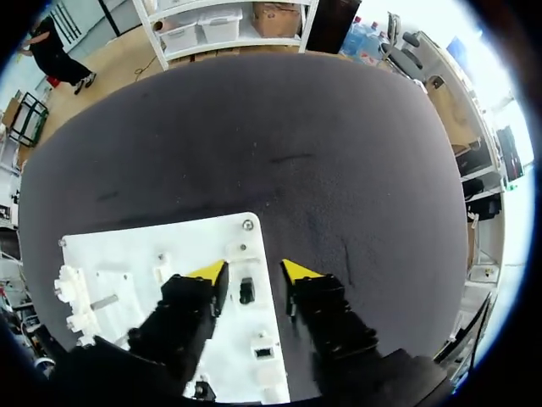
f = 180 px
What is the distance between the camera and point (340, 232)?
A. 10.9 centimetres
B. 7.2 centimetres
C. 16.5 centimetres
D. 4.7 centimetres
C. 16.5 centimetres

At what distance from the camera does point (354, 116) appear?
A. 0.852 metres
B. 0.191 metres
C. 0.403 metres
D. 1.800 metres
B. 0.191 metres

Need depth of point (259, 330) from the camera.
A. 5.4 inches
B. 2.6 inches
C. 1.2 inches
A. 5.4 inches

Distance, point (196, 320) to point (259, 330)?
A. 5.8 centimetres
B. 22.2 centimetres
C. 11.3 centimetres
C. 11.3 centimetres

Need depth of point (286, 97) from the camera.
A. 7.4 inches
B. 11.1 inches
A. 7.4 inches

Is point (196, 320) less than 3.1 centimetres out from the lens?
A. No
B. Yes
A. No

